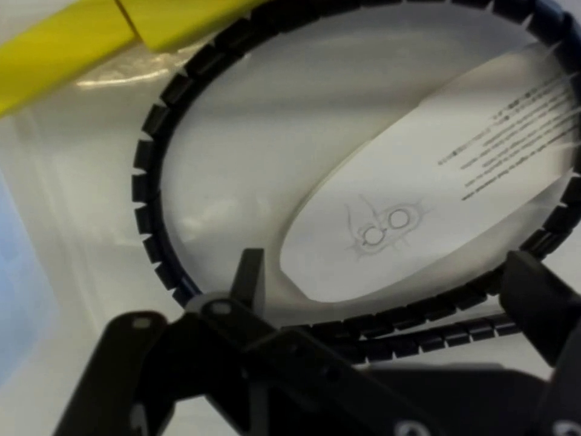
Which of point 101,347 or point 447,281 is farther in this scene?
point 447,281

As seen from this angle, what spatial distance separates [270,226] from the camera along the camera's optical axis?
185 millimetres

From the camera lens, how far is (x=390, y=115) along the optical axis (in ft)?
0.544

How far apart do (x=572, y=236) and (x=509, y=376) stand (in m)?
0.128

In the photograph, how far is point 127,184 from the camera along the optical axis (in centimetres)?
17.6

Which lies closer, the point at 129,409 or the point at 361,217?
the point at 129,409

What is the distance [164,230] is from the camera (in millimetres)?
181

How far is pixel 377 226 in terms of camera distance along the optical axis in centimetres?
18.4

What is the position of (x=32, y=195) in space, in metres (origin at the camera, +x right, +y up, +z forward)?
(-0.100, 0.009, 0.174)

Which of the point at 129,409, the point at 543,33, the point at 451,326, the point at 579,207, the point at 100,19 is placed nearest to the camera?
the point at 129,409

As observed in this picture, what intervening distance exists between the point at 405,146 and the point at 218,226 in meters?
0.081

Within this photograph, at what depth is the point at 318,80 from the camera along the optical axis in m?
0.159

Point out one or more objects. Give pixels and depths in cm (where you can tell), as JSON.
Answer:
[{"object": "black ring", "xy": [150, 182]}, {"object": "white oval paper", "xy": [392, 194], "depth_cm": 17.8}]

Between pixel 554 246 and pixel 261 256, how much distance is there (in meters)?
0.124

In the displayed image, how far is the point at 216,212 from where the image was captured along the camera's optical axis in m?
0.182

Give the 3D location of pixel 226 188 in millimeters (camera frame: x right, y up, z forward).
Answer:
(-26, 12, 177)

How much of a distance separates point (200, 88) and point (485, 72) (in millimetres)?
100

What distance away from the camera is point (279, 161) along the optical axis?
0.172m
